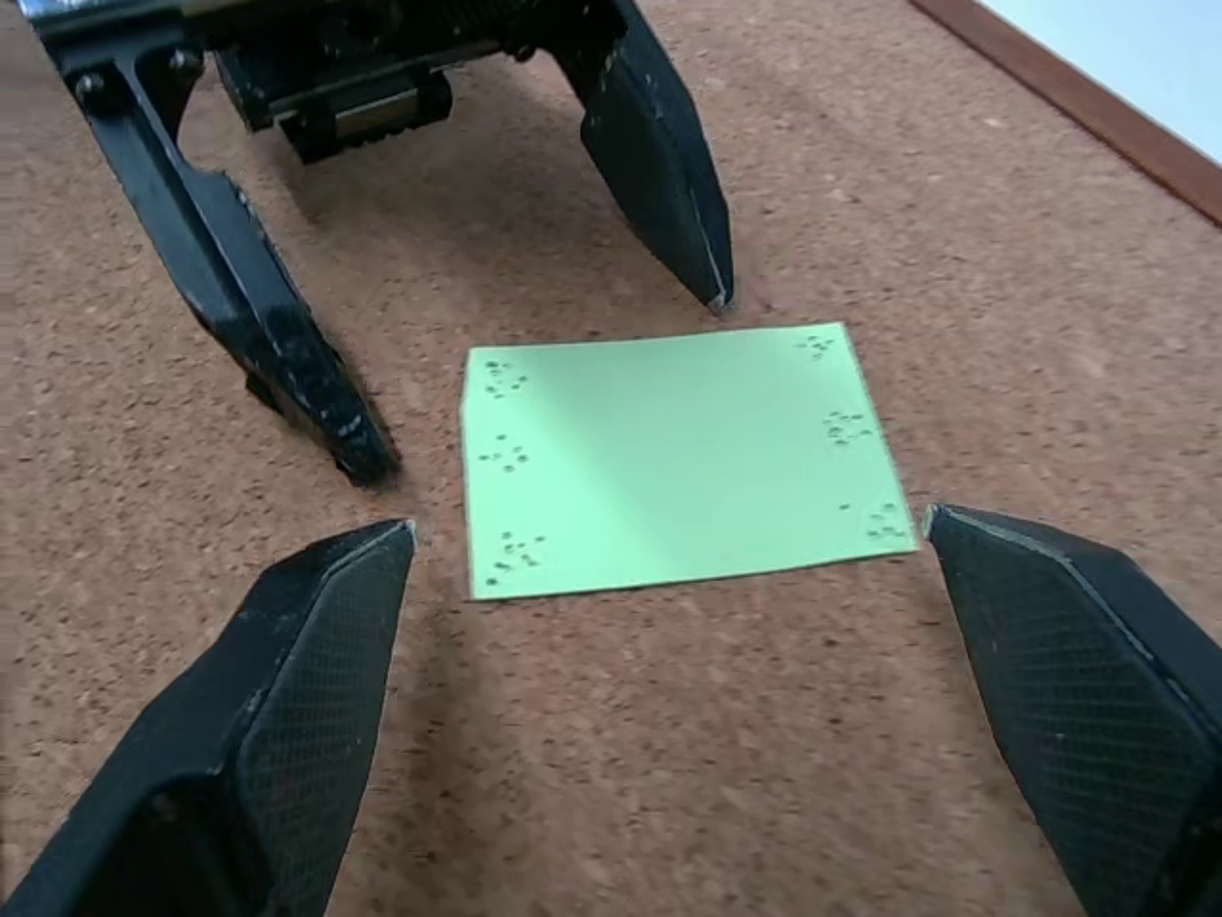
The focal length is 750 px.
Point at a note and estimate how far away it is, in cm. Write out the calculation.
Position in the image: (676, 461)
Edge pixels: (465, 476), (884, 439)
Size in the image = sqrt((884 - 465)**2 + (476 - 439)**2) = 421 px
Actual size ~ 7.5 cm
Distance from the camera = focal length * actual size / size in the image = 750 * 7.5 / 421 = 13.4 cm
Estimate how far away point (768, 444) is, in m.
0.13
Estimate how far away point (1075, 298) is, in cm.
15.9
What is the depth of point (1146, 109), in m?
0.22
